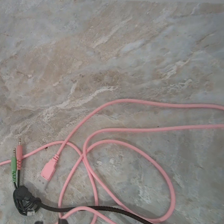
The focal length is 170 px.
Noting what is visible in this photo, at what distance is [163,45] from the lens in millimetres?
309

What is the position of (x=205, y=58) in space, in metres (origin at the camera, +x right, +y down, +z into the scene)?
(0.114, -0.064, 0.299)

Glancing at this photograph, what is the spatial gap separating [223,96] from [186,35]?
0.097 meters

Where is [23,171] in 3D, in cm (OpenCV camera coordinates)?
(-12.6, 8.2, 22.4)

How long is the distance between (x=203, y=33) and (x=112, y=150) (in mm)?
203

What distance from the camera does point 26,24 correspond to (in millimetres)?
336

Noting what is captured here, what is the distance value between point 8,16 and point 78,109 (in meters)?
0.269

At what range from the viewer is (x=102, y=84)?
0.282 meters

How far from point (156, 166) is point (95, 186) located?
3.00 inches

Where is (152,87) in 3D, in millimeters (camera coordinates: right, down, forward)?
(50, -30, 281)

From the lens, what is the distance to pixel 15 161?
0.717ft

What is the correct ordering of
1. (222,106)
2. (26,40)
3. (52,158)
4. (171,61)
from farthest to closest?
(26,40), (171,61), (222,106), (52,158)

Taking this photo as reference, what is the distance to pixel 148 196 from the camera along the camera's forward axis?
0.225 m

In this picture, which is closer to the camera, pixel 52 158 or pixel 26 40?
pixel 52 158

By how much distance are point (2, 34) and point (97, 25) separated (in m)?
0.195

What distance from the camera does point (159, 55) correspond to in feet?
0.990

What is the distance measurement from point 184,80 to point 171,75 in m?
0.016

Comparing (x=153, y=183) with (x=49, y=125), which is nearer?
(x=153, y=183)

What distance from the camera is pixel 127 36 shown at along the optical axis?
316mm

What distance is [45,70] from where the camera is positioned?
0.293 metres

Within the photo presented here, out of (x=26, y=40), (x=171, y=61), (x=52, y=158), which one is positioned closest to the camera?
(x=52, y=158)

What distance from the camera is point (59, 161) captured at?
23.3 cm

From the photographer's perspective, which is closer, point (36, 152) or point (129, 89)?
point (36, 152)
